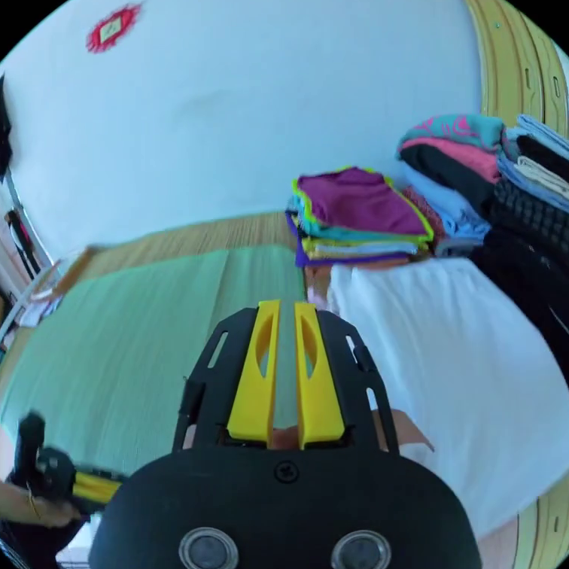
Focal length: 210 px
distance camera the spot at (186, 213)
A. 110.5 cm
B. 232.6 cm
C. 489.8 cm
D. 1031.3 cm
A
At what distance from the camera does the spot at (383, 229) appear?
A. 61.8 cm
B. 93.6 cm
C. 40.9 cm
A
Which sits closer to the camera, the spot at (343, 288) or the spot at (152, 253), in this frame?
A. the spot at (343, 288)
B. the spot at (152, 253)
A
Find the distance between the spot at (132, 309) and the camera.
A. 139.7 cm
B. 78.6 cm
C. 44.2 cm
B
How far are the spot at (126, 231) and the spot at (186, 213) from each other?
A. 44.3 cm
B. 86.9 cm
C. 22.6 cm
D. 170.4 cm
A
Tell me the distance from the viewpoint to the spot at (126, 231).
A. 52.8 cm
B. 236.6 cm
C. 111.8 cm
C
